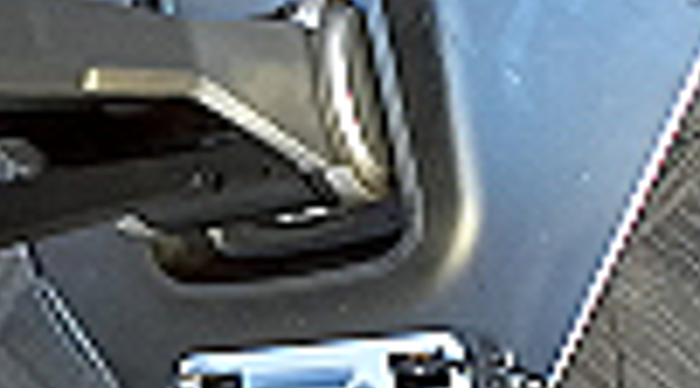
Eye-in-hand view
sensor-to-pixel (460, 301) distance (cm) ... 39.9
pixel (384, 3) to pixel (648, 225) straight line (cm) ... 40.2
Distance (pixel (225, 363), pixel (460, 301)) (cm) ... 18.6
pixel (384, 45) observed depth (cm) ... 39.7
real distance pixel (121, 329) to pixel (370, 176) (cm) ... 25.1
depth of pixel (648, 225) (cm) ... 62.2
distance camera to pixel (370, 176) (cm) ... 39.6
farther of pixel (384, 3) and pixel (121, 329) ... pixel (121, 329)
